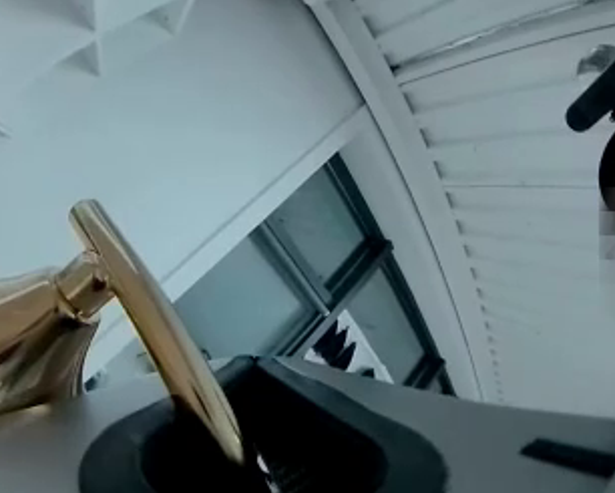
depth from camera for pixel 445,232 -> 2.12 m.
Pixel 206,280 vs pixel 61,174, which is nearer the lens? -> Pixel 61,174.
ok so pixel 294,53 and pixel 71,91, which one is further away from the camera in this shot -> Pixel 294,53.
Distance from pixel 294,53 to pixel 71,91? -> 1.05 m.
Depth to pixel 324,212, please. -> 2.07 m.
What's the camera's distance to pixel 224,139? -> 1.17 m.
